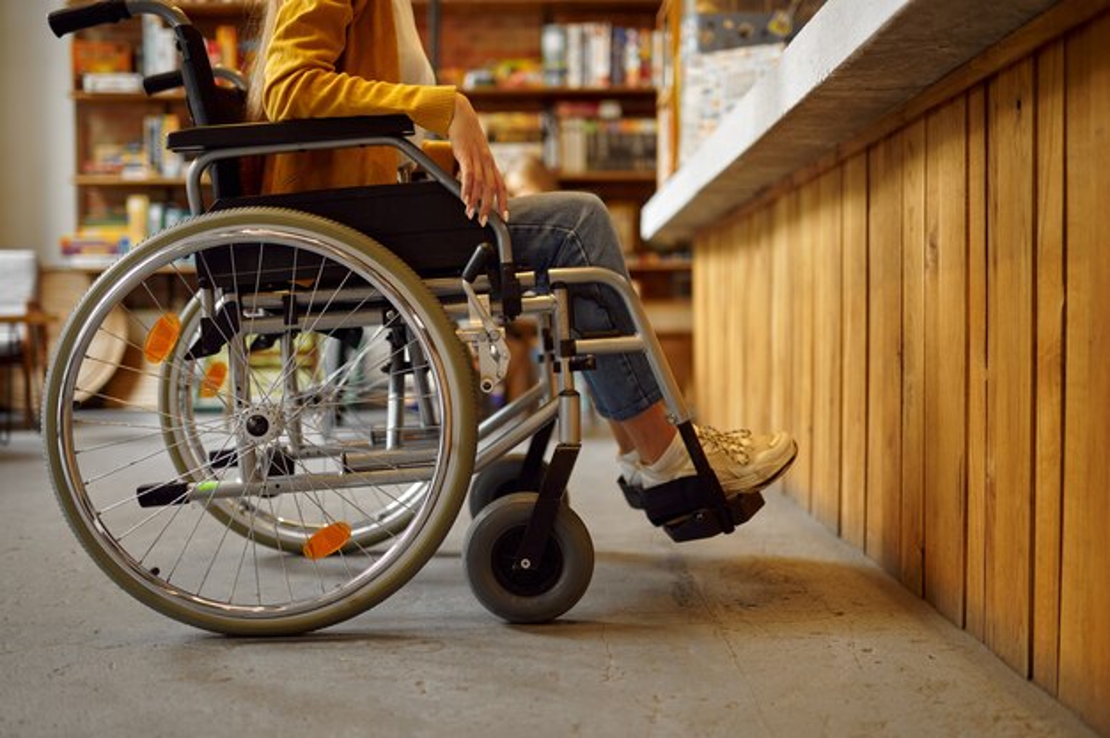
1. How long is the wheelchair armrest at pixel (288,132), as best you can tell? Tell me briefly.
Best guess, 1.1 feet.
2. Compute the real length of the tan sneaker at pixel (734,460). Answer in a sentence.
That's around 0.8 feet.
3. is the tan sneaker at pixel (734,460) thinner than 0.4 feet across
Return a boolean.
True
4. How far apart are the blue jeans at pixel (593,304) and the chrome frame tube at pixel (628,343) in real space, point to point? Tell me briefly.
Somewhere around 0.3 feet.
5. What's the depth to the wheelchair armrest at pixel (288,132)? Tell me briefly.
Around 7.5 feet.
